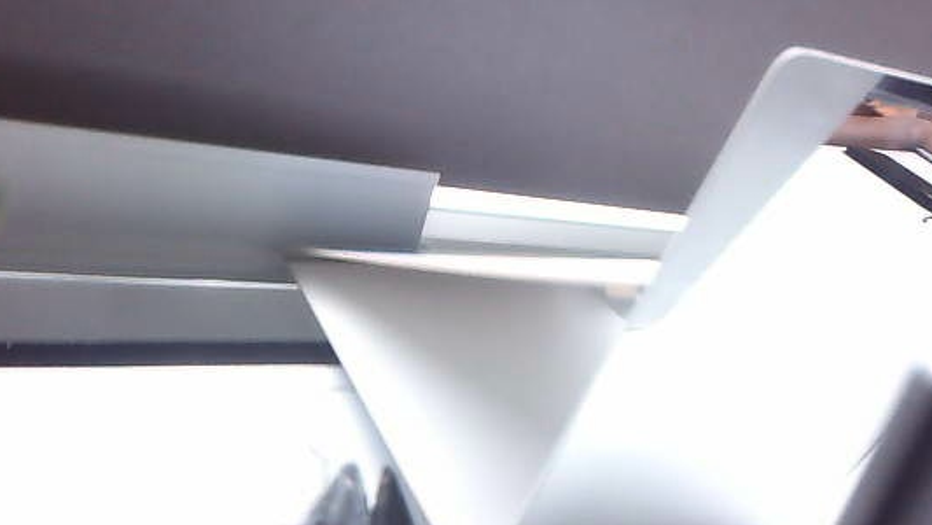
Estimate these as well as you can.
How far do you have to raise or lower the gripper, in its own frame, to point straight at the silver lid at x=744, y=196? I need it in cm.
down: 2.4

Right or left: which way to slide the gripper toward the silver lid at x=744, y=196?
right

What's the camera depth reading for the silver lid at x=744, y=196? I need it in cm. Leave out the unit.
20.6

